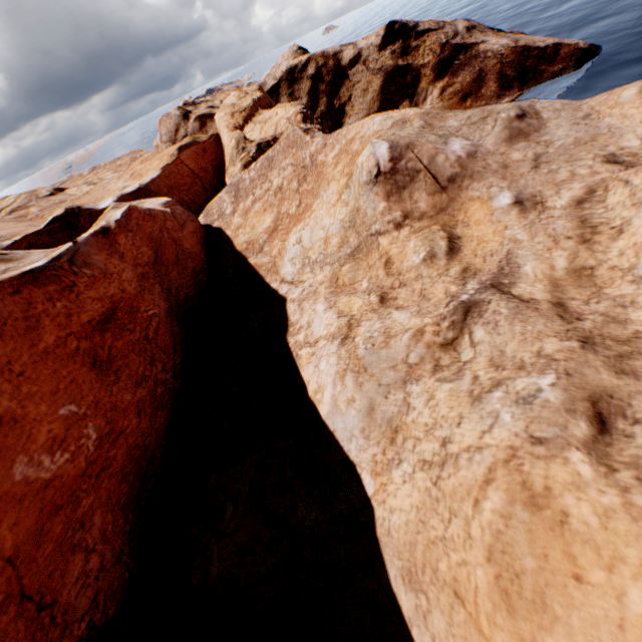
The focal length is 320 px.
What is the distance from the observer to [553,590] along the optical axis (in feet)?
18.6

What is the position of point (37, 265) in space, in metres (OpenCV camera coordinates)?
(-7.95, -1.56, 9.01)

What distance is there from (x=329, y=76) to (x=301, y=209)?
30.9 m

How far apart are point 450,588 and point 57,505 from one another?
898 centimetres

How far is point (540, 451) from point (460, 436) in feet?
5.17

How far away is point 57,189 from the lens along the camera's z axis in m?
35.4

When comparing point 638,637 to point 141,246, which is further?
point 141,246

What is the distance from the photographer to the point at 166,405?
12.7 metres

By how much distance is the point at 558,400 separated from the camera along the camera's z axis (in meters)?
6.84

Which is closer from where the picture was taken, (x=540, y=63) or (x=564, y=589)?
(x=564, y=589)

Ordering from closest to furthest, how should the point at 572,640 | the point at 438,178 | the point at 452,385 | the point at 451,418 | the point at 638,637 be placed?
the point at 638,637 < the point at 572,640 < the point at 451,418 < the point at 452,385 < the point at 438,178

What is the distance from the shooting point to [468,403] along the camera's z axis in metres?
7.98

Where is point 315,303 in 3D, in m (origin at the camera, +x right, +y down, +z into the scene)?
(-0.24, -0.77, 14.04)

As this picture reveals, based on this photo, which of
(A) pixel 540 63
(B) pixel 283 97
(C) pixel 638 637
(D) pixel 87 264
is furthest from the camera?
(B) pixel 283 97

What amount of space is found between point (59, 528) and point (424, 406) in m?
9.48

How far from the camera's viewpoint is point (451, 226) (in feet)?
39.2

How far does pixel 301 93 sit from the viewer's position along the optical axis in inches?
1558

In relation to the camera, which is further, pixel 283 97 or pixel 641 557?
pixel 283 97

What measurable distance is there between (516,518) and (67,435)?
33.6ft

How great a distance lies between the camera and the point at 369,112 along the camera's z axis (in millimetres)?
38562

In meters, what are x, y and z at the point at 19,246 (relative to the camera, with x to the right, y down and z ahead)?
(-22.21, -5.51, 23.66)

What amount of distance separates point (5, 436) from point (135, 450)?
429 cm

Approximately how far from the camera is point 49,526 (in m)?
7.34
